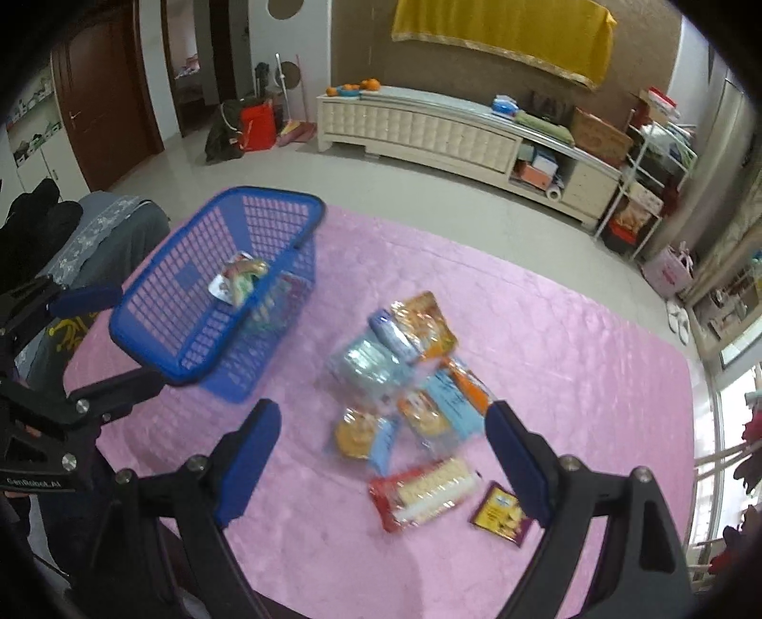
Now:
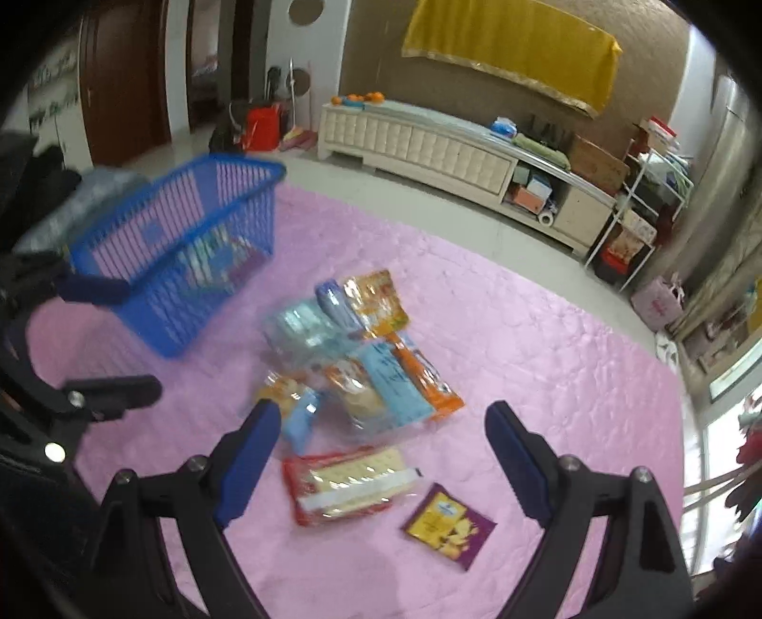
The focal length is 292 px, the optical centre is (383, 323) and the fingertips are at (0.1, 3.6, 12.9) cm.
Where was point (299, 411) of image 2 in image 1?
[378, 440]
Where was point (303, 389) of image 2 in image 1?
[378, 420]
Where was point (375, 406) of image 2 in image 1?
[442, 427]
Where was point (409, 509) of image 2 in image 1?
[474, 505]
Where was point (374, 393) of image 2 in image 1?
[441, 416]
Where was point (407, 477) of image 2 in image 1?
[470, 480]
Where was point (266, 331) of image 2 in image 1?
[334, 369]
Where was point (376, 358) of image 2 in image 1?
[438, 385]
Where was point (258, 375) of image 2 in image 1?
[334, 413]
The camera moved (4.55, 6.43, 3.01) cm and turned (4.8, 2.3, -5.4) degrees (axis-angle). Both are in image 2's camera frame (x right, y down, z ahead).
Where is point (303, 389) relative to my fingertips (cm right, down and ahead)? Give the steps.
In image 1: (378, 420)
Lens distortion: small
Without the rotation = (378, 420) rotated by (-4.8, -2.3, 5.4) degrees = (355, 447)
Shift in y = 447 - 389 = 58 px
Pixels from centre = 447 - 323 = 124 px
Depth = (focal length * move down - pixels from centre * move ahead) / shift = (292 * 6.43 - 124 * 3.01) / 58 = (1877.56 - 373.24) / 58 = 1504.32 / 58 = 25.9 cm
Right of the camera ~ -7.4 cm
Down from the camera ~ 6.1 cm
Offset = (right, down, depth) - fingertips = (-7.4, 6.1, 25.9) - (0.1, 3.6, 12.9) = (-7.5, 2.5, 13.0) cm
Is that point where the fingertips would close? no
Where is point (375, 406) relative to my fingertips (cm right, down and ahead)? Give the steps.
In image 1: (442, 427)
Lens distortion: too large to triangulate
Estimated depth ~ 24.2 cm
Right of the camera = (x - centre x) * depth / focal length = (375 - 383) * 24.2 / 292 = -0.7 cm
Down from the camera = (y - centre y) * depth / focal length = (406 - 323) * 24.2 / 292 = 6.9 cm
Offset = (right, down, depth) - fingertips = (-0.7, 6.9, 24.2) - (0.1, 3.6, 12.9) = (-0.8, 3.3, 11.3) cm
Is that point where the fingertips would close? no
